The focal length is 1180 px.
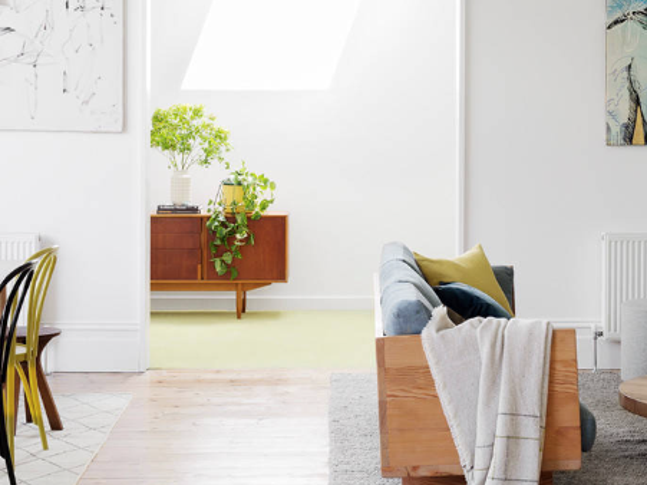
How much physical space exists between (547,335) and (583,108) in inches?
108

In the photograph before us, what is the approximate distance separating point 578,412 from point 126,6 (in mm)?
3427

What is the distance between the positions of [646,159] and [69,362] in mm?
3206

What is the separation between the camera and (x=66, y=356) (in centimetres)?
623

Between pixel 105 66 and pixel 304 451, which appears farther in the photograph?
pixel 105 66

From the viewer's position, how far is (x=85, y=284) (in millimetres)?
6199

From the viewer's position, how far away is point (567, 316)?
6251 millimetres

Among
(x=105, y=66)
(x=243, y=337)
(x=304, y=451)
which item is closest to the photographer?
(x=304, y=451)

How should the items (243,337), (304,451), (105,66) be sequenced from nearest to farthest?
(304,451) < (105,66) < (243,337)

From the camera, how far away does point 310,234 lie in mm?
8532

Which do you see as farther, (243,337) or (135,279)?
(243,337)

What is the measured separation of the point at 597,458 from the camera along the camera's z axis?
4569 millimetres

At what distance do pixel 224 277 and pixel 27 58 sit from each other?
8.19ft

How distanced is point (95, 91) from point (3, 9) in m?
0.65

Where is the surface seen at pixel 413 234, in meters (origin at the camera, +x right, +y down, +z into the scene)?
(0.65, -0.06, 8.54)

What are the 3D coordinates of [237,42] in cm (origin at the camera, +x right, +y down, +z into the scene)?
(-63, -146, 851)

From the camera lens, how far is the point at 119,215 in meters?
6.16

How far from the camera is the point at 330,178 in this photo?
853 cm

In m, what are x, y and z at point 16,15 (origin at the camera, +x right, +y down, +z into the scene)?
(-1.60, -1.18, 6.01)

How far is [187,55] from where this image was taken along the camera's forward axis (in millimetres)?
8425

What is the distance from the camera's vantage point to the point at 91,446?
4729mm

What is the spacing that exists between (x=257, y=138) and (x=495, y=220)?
277 cm

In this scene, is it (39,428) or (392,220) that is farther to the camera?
(392,220)
